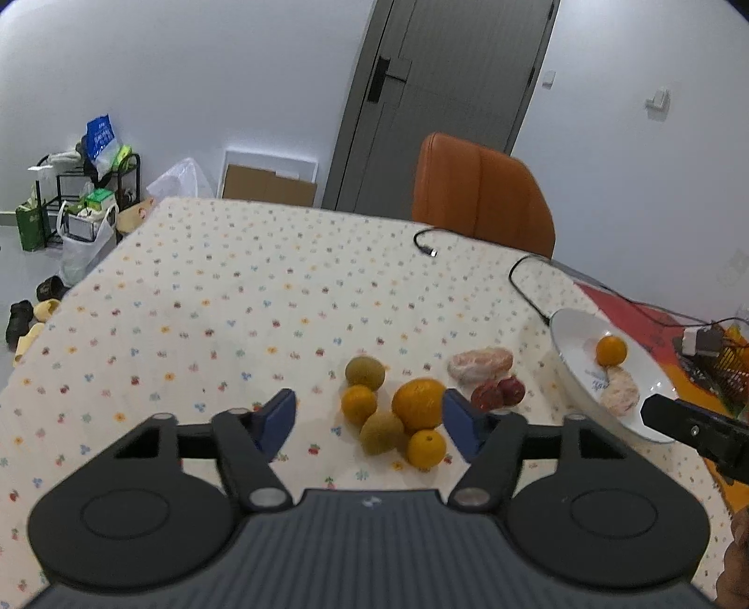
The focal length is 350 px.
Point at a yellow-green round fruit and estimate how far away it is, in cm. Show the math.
Pixel: (365, 371)
Opposite edges: (346, 367), (384, 377)
Apparent size = √((384 − 346)² + (377 − 367)²) = 39 px
True size ≈ 2.8 cm
Depth = focal length × true size ÷ apparent size = 350 × 2.8 ÷ 39 = 25.1 cm
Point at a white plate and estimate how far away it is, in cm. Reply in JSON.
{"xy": [576, 330], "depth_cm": 37.4}
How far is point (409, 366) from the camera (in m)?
0.288
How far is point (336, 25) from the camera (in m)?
1.180
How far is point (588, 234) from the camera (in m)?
1.121
